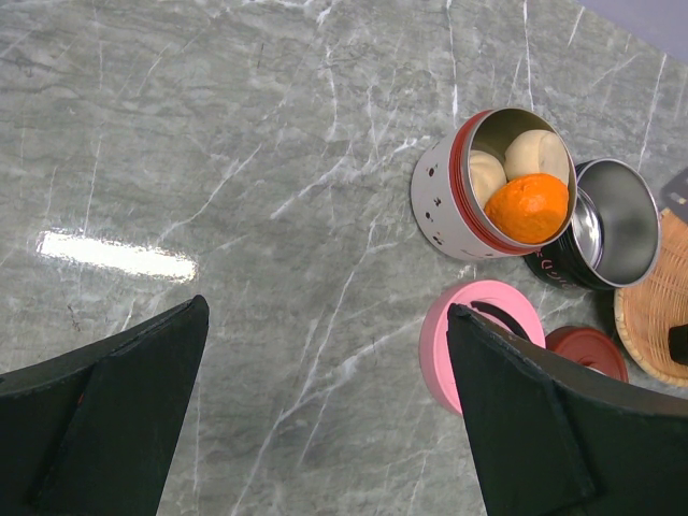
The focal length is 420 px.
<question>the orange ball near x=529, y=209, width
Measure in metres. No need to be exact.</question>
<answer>0.05 metres</answer>
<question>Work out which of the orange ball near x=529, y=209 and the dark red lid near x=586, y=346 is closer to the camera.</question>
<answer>the orange ball</answer>
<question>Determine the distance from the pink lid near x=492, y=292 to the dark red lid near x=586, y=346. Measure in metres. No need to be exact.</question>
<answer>0.13 metres</answer>
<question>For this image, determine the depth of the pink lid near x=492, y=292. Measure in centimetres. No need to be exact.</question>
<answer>37 centimetres</answer>
